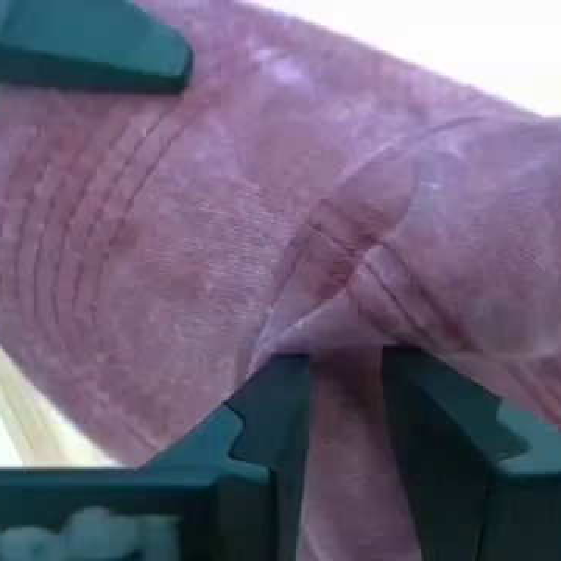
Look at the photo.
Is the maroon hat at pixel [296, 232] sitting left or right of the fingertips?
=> Left
